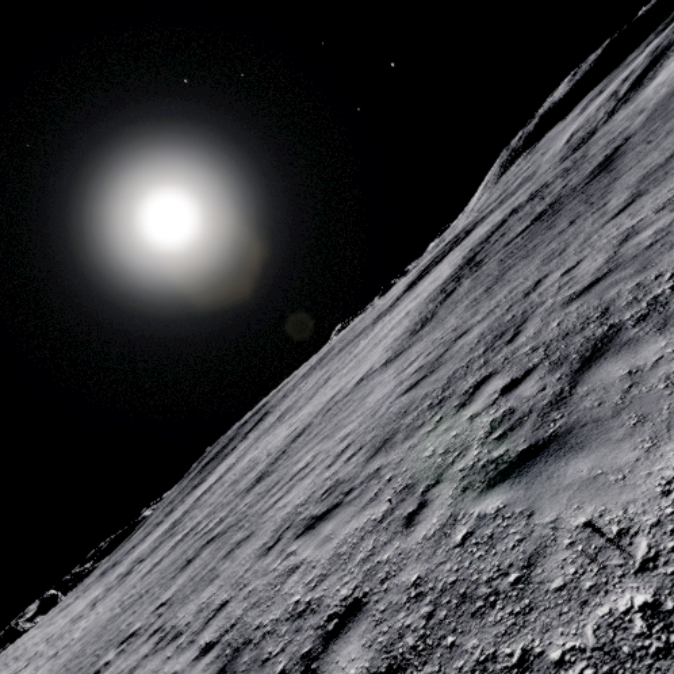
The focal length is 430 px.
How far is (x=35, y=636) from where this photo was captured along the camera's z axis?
1682 inches

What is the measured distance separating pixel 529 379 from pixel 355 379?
44.7ft

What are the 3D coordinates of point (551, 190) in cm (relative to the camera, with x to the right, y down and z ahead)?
(980, -665, 2016)

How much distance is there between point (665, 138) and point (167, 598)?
18.4 meters

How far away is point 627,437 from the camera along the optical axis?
343cm

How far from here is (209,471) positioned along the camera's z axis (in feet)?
187

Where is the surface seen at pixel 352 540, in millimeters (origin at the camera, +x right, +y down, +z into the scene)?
(200, 2661, 5515)

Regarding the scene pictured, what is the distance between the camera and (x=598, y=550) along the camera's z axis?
8.96 feet

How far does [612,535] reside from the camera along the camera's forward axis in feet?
9.02

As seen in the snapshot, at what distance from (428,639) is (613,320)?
4.32 metres

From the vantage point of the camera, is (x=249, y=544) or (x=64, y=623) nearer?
(x=249, y=544)

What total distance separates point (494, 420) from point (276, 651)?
365 centimetres

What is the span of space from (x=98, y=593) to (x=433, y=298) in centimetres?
3522

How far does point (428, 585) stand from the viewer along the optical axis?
3.64 m

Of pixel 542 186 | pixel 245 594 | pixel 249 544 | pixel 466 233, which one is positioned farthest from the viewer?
pixel 466 233

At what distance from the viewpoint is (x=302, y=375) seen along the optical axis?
61.5 metres

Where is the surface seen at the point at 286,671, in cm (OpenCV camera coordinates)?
(-50, 330, 411)

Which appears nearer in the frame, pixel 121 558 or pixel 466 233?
pixel 466 233

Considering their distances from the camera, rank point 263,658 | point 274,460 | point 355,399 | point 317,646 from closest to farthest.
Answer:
1. point 317,646
2. point 263,658
3. point 355,399
4. point 274,460

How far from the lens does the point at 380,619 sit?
3.72m

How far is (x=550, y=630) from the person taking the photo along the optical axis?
2.51 meters

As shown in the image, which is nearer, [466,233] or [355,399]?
[355,399]

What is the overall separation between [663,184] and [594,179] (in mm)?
7096
